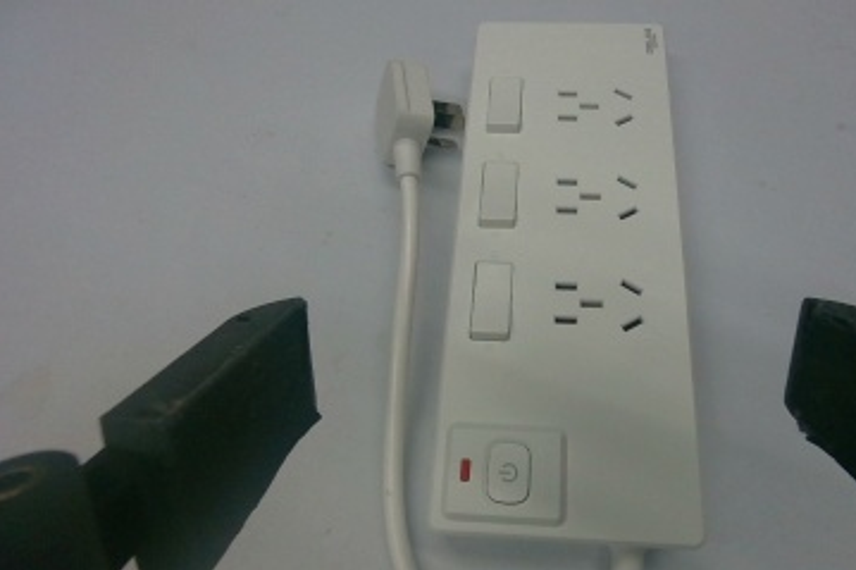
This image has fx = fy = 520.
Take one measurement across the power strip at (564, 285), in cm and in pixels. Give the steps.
Real size ≈ 8.3 cm
Edges: (451, 285), (683, 285)
Size in pixels = 683 - 451 = 232 px
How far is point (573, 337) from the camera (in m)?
0.180
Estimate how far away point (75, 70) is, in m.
0.271
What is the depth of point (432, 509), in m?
0.161
